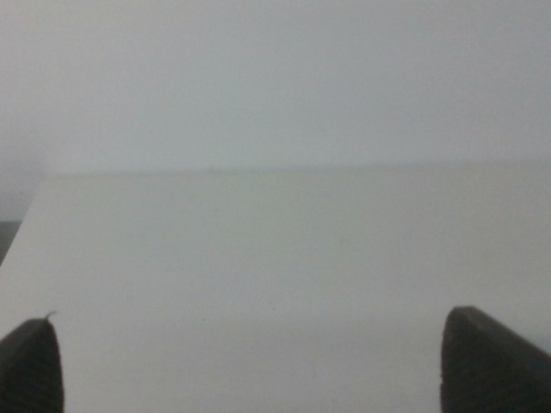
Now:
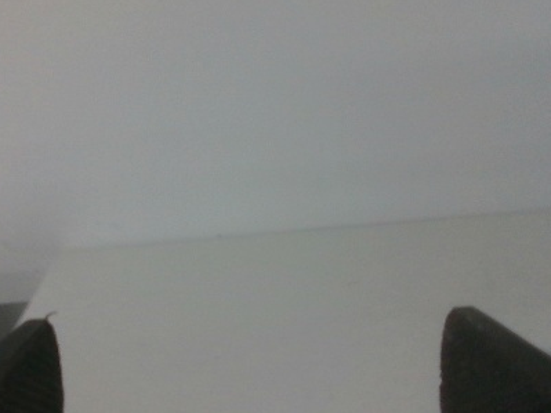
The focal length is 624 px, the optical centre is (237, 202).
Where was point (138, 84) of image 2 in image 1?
[131, 10]
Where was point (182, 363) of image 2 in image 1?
[169, 324]
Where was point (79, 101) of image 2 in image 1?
[65, 23]
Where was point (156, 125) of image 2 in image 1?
[149, 54]
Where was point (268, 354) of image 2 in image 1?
[255, 319]
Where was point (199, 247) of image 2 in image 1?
[189, 184]
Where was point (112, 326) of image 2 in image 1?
[99, 273]
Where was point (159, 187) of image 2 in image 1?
[150, 118]
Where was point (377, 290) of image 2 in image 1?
[367, 251]
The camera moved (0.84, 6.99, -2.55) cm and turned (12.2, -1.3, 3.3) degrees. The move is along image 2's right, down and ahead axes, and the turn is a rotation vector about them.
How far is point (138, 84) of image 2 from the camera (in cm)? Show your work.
Match in image 1: (131, 10)
Lens distortion: small
With the camera's turn undone = (131, 10) rotated by (-12.2, 1.3, -3.3) degrees = (143, 154)
Shift in y = 154 - 84 = 70 px
Pixels from centre = 154 - 202 = -48 px
Depth = (focal length × move down - pixels from centre × move ahead) / shift = (624 × 6.99 - (-48) × (-2.55)) / 70 = (4361.76 - 122.4) / 70 = 4239.36 / 70 = 60.6 cm
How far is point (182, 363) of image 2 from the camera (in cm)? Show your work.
Match in image 1: (169, 324)
Lens distortion: small
With the camera's turn undone = (169, 324) rotated by (-12.2, 1.3, -3.3) degrees = (191, 473)
Shift in y = 473 - 363 = 110 px
Pixels from centre = 473 - 202 = 271 px
Depth = (focal length × move down - pixels from centre × move ahead) / shift = (624 × 6.99 - 271 × (-2.55)) / 110 = (4361.76 - (-691.05)) / 110 = 5052.81 / 110 = 45.9 cm
